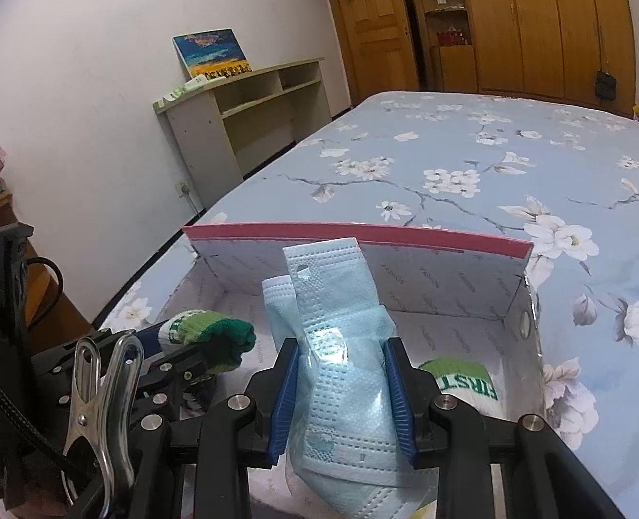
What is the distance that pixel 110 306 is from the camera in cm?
116.2

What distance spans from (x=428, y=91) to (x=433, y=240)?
3170mm

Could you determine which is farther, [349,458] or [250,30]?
[250,30]

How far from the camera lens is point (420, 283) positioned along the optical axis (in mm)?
202

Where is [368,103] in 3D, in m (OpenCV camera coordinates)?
(0.176, -0.599, 1.015)

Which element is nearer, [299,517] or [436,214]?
[299,517]

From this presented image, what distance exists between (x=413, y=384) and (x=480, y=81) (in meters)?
2.843

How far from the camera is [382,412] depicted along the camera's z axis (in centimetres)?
8.8

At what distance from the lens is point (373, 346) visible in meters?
0.111

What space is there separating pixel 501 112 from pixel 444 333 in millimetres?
828

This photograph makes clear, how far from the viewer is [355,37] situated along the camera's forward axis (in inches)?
101.34

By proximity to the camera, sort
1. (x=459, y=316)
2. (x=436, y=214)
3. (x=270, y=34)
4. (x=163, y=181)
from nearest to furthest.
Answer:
(x=459, y=316) < (x=436, y=214) < (x=163, y=181) < (x=270, y=34)

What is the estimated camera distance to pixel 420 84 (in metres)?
2.544

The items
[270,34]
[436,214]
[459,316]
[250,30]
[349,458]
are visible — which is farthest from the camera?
[270,34]

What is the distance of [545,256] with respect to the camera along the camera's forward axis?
0.748 feet

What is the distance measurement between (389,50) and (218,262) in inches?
124.39

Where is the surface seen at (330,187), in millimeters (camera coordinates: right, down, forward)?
(16, -111, 449)

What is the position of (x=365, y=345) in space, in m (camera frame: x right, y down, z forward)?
(0.018, 0.033, 0.111)

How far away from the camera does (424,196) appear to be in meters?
0.368

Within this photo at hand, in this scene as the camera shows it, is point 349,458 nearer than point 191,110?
Yes

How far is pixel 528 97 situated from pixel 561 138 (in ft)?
6.948

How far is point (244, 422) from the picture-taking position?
7.2 centimetres

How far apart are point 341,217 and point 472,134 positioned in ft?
1.365
